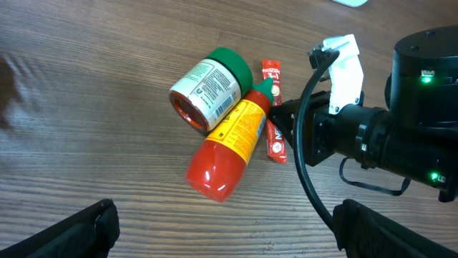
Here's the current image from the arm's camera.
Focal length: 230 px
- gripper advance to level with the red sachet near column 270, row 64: 28.4cm
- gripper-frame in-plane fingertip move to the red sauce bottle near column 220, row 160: left by 0.9cm, down by 6.5cm
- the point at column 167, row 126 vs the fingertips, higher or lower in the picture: higher
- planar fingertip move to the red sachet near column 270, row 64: right by 6.2cm, up by 0.6cm
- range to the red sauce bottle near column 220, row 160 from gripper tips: 15.0cm
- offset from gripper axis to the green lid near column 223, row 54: left by 0.6cm, up by 3.2cm
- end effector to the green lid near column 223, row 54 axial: 20.5cm
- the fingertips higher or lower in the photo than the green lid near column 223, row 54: lower
